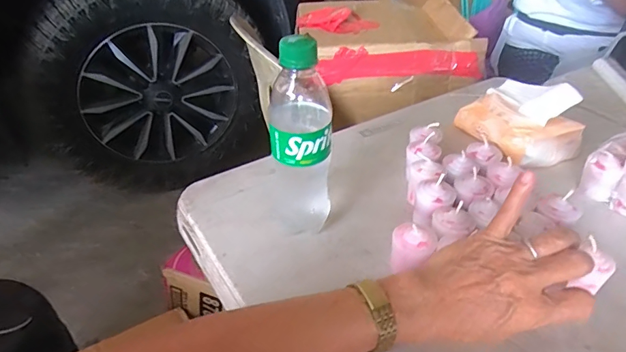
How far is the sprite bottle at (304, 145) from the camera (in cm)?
39.6
